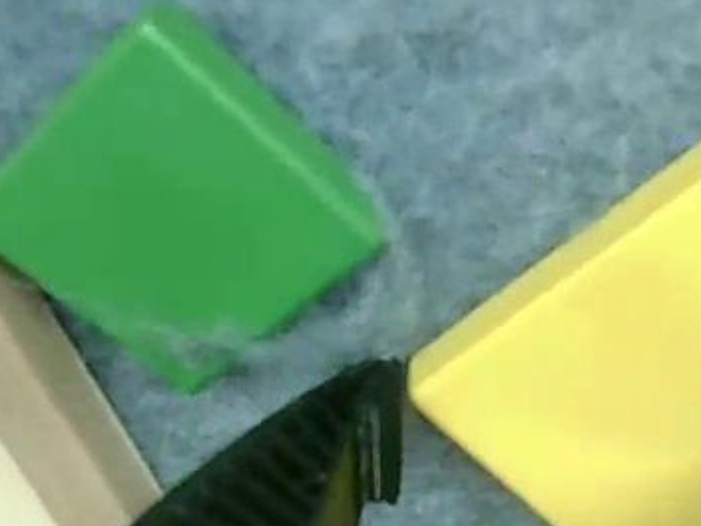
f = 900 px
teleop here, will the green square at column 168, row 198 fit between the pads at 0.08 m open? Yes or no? yes
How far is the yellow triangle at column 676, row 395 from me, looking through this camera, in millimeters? 109 mm
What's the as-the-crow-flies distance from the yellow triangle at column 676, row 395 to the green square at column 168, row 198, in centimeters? 6.4 cm
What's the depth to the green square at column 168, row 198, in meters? 0.098 m
